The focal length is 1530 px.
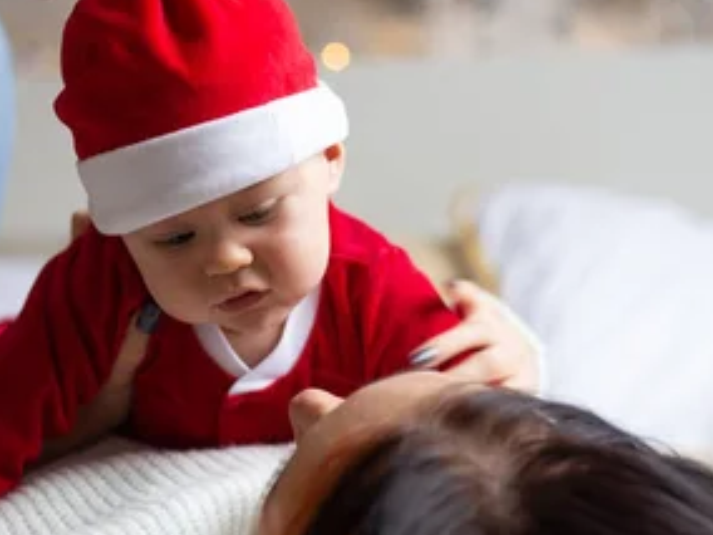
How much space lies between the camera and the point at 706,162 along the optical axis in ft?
7.15

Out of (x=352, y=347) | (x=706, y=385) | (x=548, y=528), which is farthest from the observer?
(x=706, y=385)

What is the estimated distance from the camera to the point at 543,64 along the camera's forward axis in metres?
2.18

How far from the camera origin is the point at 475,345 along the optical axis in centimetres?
106

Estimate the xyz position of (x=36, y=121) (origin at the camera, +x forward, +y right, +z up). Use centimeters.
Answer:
(215, -46, 21)

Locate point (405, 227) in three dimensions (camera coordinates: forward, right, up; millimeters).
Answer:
(2155, 68, 56)

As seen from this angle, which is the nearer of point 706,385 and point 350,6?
point 706,385

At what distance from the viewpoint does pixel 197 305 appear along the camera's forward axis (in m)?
0.97

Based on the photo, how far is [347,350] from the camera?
1.06 metres

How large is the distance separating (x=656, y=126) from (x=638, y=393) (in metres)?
0.63

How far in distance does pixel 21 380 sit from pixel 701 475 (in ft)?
1.52

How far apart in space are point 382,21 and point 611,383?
99 centimetres

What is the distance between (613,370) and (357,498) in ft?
3.19

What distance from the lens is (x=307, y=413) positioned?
0.82m

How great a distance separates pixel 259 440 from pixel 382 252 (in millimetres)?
157

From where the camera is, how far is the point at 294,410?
2.71ft

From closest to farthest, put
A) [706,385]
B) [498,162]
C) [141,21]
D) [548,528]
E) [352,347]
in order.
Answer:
[548,528]
[141,21]
[352,347]
[706,385]
[498,162]

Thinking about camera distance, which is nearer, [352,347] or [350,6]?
[352,347]

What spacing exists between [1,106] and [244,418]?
1.47ft

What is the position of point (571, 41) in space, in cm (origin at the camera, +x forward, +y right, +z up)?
(246, 34, 36)

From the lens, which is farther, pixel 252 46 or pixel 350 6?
pixel 350 6

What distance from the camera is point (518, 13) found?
2.46 meters

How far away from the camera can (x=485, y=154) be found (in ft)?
7.13
